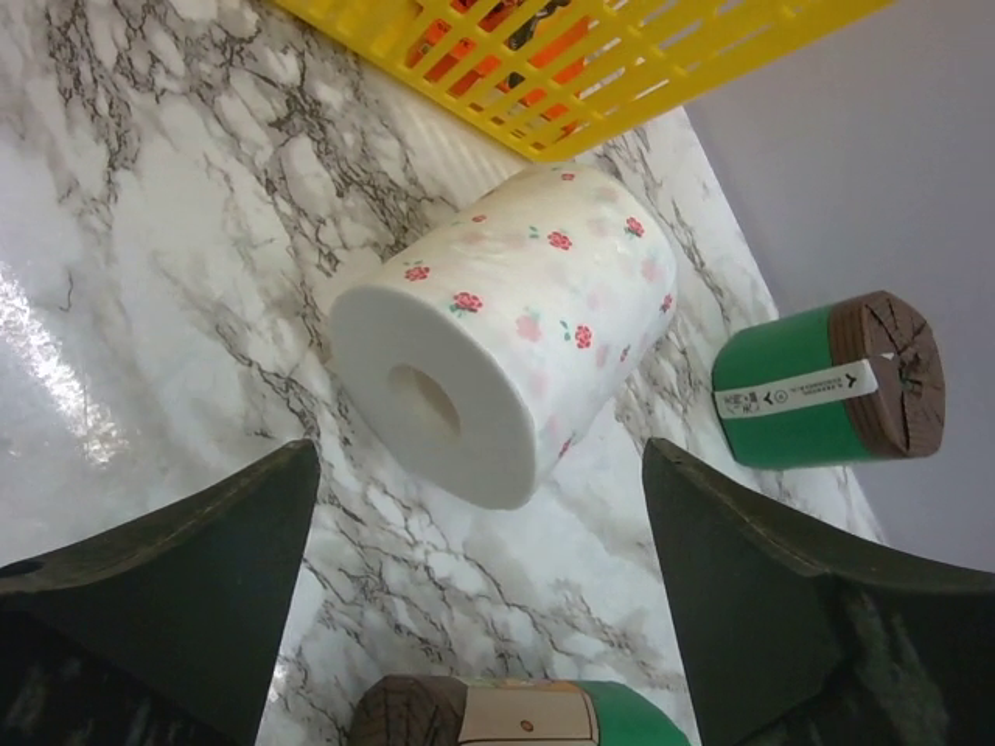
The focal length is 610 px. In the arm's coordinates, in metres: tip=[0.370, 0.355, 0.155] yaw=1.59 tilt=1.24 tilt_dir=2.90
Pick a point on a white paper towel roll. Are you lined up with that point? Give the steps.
White paper towel roll: at (482, 348)
Going straight down, the gripper lands at: (295, 499)
Offset right in the picture ~ 0.020 m
Offset up in the picture ~ 0.039 m
Picture right, in the arm's axes = (cos(yaw), sin(yaw)) = (cos(1.59), sin(1.59)) = (-0.019, 1.000)
Picture up, in the arm's axes = (-sin(yaw), cos(yaw)) = (-1.000, -0.019)
Move = offset right * picture right + offset up * picture up = 0.020 * (-0.019, 1.000) + 0.039 * (-1.000, -0.019) = (-0.039, 0.019) m
Target = tip + move = (0.370, 0.355) + (-0.039, 0.019) = (0.331, 0.374) m
Distance to move = sqrt((-0.039)**2 + 0.019**2) = 0.043 m
Lined up (within 0.02 m)? 0.043 >= 0.02, so no
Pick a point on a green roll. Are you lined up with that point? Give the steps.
Green roll: at (834, 384)
Going straight down, the gripper lands at: (295, 499)
Offset right in the picture ~ 0.288 m
Offset up in the picture ~ 0.072 m
Picture right, in the arm's axes = (cos(yaw), sin(yaw)) = (cos(1.59), sin(1.59)) = (-0.019, 1.000)
Picture up, in the arm's axes = (-sin(yaw), cos(yaw)) = (-1.000, -0.019)
Move = offset right * picture right + offset up * picture up = 0.288 * (-0.019, 1.000) + 0.072 * (-1.000, -0.019) = (-0.077, 0.287) m
Target = tip + move = (0.370, 0.355) + (-0.077, 0.287) = (0.293, 0.642) m
Distance to move = sqrt((-0.077)**2 + 0.287**2) = 0.297 m
Lined up (within 0.02 m)? 0.297 >= 0.02, so no
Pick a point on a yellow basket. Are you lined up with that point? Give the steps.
Yellow basket: at (607, 66)
Going straight down, the gripper lands at: (295, 499)
Offset right in the picture ~ 0.093 m
Offset up in the picture ~ 0.191 m
Picture right, in the arm's axes = (cos(yaw), sin(yaw)) = (cos(1.59), sin(1.59)) = (-0.019, 1.000)
Picture up, in the arm's axes = (-sin(yaw), cos(yaw)) = (-1.000, -0.019)
Move = offset right * picture right + offset up * picture up = 0.093 * (-0.019, 1.000) + 0.191 * (-1.000, -0.019) = (-0.193, 0.089) m
Target = tip + move = (0.370, 0.355) + (-0.193, 0.089) = (0.177, 0.444) m
Distance to move = sqrt((-0.193)**2 + 0.089**2) = 0.213 m
Lined up (within 0.02 m)? 0.213 >= 0.02, so no
